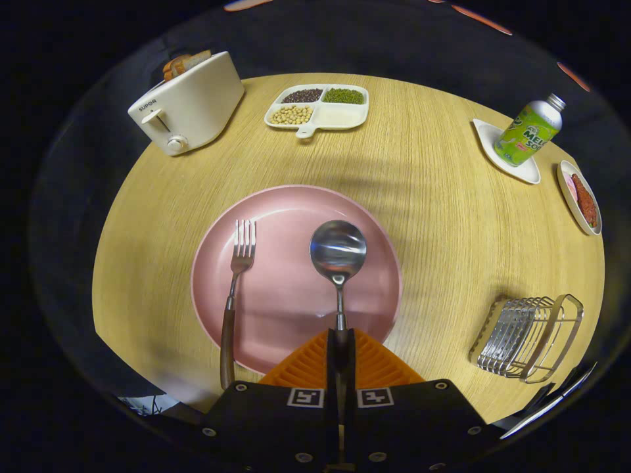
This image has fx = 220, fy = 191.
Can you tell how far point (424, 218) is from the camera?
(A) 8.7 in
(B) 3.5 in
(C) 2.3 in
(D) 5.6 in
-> (A)
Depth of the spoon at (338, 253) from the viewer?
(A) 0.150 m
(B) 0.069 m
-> (A)
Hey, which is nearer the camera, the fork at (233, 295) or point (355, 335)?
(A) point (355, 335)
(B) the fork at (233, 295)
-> (A)
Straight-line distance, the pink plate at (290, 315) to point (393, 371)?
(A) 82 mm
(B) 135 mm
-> (B)
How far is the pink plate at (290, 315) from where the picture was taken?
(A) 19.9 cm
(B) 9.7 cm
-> (A)
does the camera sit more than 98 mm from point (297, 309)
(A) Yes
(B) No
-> (A)
